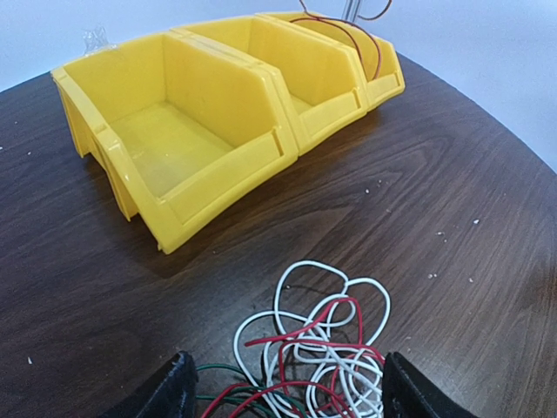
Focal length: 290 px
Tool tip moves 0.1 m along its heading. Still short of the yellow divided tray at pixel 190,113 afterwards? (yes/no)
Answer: yes
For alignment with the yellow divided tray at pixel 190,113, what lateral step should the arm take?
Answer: Approximately 9.5 cm left.
